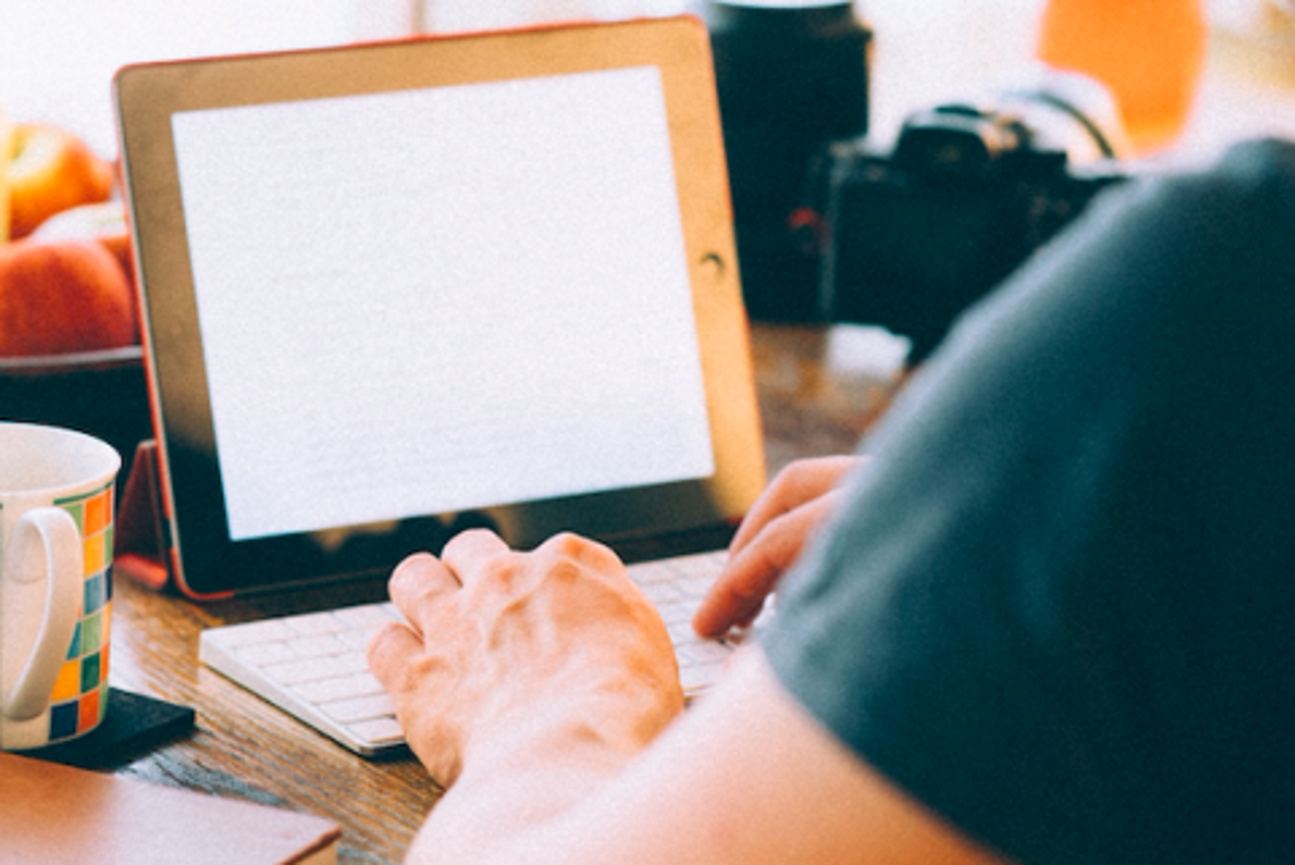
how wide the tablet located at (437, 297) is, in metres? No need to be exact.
0.23 m

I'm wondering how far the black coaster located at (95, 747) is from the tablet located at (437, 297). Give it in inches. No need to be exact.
10 in

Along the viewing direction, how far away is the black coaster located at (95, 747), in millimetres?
847 mm

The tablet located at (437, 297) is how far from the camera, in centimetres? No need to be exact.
101 cm

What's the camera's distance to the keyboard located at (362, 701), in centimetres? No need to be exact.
89 cm

